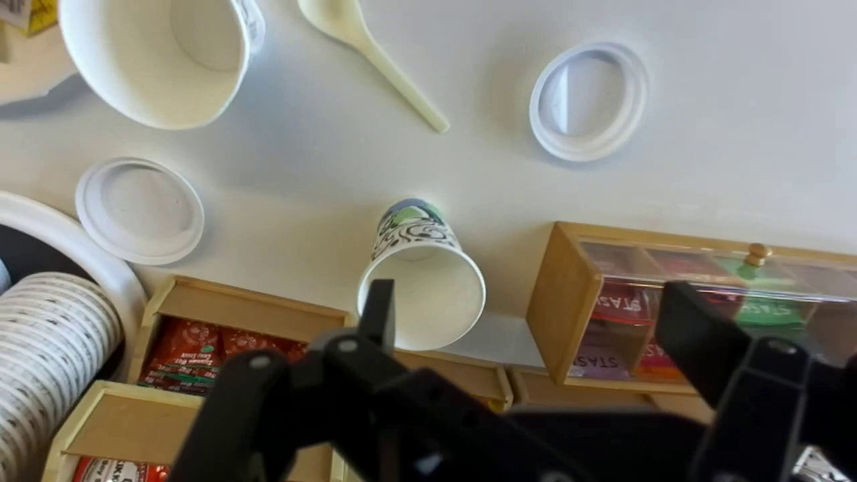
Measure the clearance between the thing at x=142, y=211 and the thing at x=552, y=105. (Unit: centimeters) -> approximately 27 cm
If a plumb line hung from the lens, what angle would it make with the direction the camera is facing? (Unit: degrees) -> approximately 29°
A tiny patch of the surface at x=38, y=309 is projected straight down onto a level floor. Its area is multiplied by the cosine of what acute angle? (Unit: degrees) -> approximately 89°
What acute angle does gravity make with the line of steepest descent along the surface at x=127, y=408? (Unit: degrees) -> approximately 6°
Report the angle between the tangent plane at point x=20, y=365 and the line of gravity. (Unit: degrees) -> approximately 1°
